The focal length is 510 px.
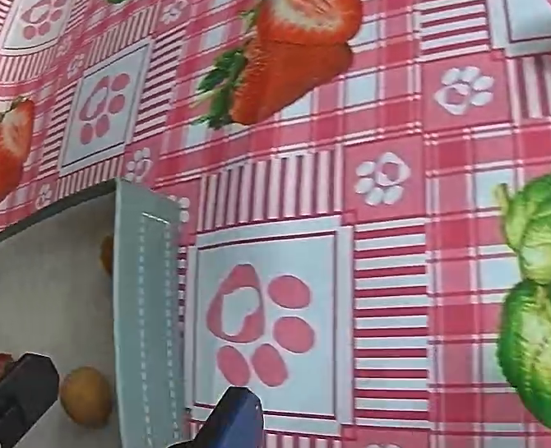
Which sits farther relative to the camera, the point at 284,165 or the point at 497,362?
the point at 284,165

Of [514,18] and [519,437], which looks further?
[514,18]

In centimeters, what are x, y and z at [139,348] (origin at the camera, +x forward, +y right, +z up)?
(17.5, -5.1, -4.3)

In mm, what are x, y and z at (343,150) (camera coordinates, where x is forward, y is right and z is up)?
(175, 23, 26)

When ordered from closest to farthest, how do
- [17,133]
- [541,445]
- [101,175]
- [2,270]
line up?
[541,445] → [101,175] → [2,270] → [17,133]

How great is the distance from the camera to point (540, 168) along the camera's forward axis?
0.133m

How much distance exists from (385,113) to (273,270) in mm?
67

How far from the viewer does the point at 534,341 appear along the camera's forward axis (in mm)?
122

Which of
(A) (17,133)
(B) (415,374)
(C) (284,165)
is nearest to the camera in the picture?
(B) (415,374)

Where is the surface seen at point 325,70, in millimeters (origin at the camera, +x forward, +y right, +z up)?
(188, 17, 59)

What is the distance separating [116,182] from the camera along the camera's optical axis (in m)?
0.193

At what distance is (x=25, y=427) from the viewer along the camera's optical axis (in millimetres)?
139

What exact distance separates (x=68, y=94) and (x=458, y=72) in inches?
10.12

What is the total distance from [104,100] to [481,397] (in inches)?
9.87

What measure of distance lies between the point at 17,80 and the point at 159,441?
0.319 m

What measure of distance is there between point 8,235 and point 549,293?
9.90 inches

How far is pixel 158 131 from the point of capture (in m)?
0.239

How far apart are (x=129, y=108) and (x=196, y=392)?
0.152 m

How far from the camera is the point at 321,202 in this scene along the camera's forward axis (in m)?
0.174

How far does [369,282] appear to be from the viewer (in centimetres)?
15.6

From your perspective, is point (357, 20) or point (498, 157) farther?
point (357, 20)

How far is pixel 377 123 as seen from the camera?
169mm

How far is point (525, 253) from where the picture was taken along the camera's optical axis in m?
0.130
